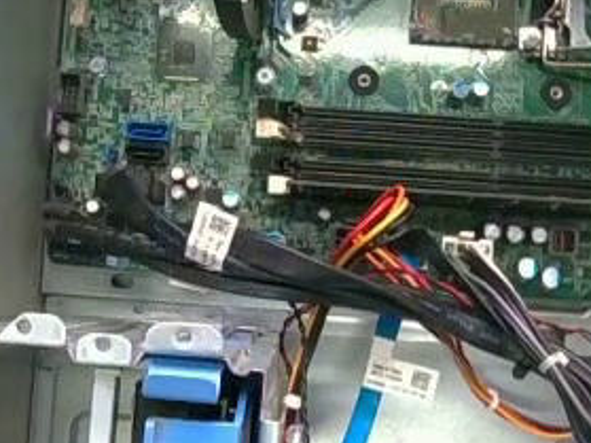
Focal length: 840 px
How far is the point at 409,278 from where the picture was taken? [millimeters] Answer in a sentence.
The camera sees the point at 409,278 at a depth of 277 mm.
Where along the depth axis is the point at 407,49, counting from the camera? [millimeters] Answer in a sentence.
Measured from the camera, the point at 407,49 is 331 mm away.
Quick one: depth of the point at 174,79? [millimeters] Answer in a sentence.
The photo places the point at 174,79 at a depth of 330 mm.
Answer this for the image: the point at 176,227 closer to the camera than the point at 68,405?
yes
